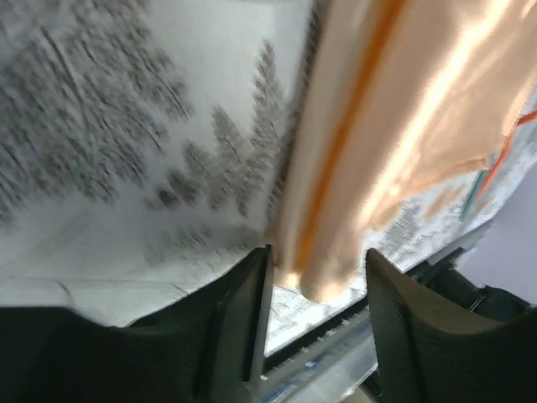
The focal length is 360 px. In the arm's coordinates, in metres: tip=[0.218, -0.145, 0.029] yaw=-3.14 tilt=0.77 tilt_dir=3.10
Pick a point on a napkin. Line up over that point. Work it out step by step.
Napkin: at (400, 108)
Spot straight below the gripper: (316, 250)
Gap right in the image ≈ 0.026 m
Gap up in the image ≈ 0.064 m
Image right, in the arm's axes = (cos(yaw), sin(yaw)) = (cos(-3.14), sin(-3.14)) = (-1.000, -0.002)
Image up, in the arm's axes = (-sin(yaw), cos(yaw)) = (0.002, -1.000)
Move = gap right × image right + gap up × image up = 0.026 × (-1.000, -0.002) + 0.064 × (0.002, -1.000) = (-0.026, -0.064) m
Target = tip + move = (0.218, -0.145) + (-0.026, -0.064) = (0.192, -0.209) m
Length of the move = √((-0.026)² + (-0.064)²) = 0.069 m
Lined up already (within 0.02 m)? 0.069 ≥ 0.02, so no
